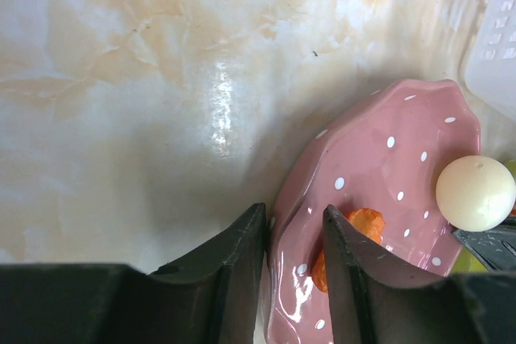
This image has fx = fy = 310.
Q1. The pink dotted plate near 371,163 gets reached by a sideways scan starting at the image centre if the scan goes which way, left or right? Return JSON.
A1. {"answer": "right"}

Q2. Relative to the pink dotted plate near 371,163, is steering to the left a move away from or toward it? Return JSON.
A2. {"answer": "away from"}

